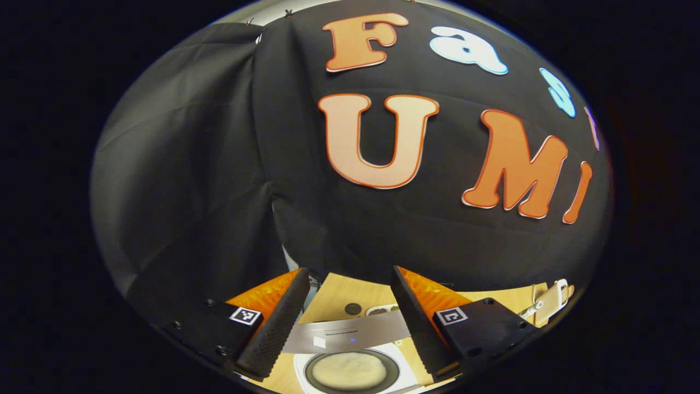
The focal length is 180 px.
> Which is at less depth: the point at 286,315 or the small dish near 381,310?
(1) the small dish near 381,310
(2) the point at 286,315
2
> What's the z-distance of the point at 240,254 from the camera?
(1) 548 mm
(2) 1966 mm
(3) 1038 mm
1
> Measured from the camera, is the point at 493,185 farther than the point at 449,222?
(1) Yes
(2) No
2
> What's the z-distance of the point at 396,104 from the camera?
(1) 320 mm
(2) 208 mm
1
